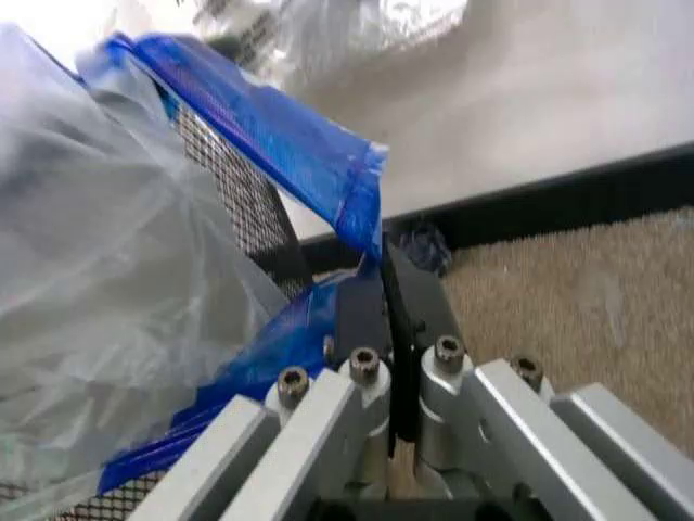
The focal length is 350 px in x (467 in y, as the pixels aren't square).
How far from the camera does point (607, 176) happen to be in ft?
1.11

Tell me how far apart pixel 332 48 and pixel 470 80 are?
145 mm

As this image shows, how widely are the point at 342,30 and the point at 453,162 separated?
17.7 cm

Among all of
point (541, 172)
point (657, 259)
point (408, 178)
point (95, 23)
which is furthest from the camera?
point (95, 23)

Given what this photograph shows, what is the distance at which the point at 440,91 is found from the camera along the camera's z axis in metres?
0.36

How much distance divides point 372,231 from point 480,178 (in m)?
0.31

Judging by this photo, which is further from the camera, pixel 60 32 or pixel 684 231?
pixel 60 32

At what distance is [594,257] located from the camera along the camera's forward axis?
33.7 centimetres

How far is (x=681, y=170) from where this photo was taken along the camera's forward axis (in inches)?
12.21

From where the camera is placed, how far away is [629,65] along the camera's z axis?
0.29 meters

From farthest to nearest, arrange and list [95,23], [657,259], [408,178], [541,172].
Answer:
[95,23], [408,178], [541,172], [657,259]

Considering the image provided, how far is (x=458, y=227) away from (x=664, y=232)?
0.19 m

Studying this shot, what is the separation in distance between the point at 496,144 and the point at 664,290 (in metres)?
0.17

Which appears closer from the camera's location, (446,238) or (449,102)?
(449,102)

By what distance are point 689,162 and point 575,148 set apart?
0.09 meters

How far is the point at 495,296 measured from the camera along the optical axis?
0.37m

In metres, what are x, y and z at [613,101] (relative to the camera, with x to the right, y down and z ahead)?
(0.242, -0.107, 0.309)

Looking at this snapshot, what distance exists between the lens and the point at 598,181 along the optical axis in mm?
343

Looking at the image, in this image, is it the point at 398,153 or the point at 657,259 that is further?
the point at 398,153

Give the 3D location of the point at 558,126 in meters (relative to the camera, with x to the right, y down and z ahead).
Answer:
(0.210, -0.098, 0.336)

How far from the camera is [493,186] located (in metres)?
0.39

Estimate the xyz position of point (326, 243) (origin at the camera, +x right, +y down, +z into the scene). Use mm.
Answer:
(-22, -21, 530)

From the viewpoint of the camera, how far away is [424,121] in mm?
384
